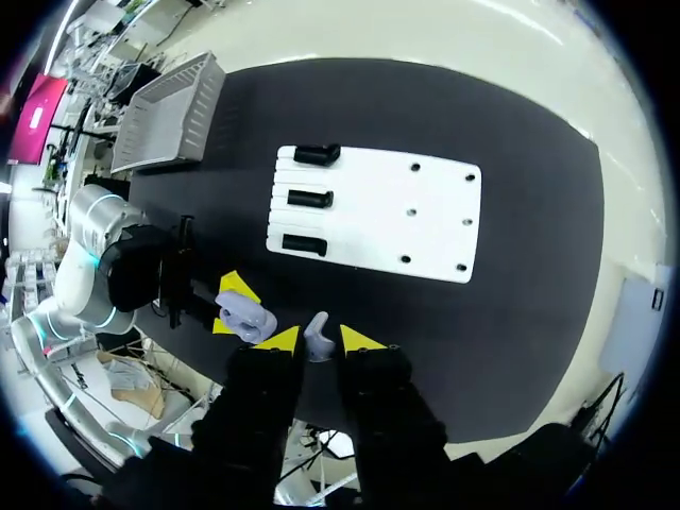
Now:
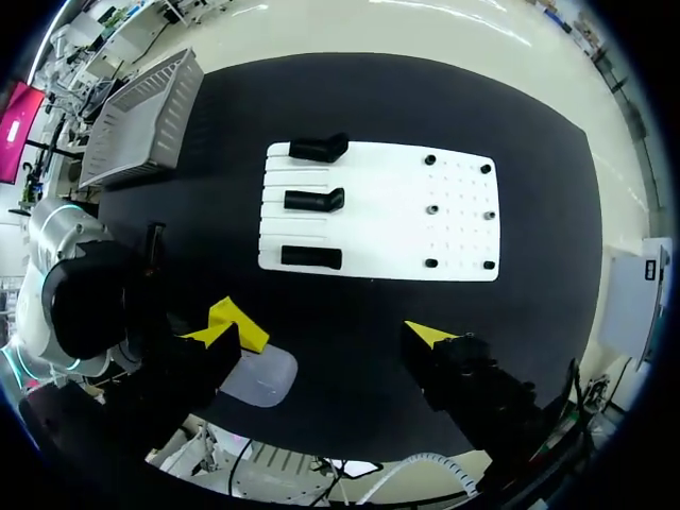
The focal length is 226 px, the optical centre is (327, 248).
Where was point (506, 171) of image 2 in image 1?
[494, 180]
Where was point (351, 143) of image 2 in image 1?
[345, 151]
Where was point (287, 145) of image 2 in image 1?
[293, 148]
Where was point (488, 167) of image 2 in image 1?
[472, 176]
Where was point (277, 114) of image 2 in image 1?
[288, 119]
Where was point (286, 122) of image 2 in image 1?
[297, 124]
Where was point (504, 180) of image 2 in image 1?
[490, 188]
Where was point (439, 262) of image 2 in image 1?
[412, 260]
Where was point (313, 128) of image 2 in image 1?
[317, 134]
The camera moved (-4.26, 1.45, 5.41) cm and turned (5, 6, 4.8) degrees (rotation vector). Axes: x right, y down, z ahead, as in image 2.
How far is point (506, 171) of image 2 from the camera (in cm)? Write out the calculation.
Match in image 1: (494, 180)
Lens distortion: too large to triangulate
Depth ~ 22.4 cm
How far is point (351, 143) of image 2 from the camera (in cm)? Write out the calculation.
Match in image 1: (345, 151)
Lens distortion: too large to triangulate
Depth ~ 24.7 cm
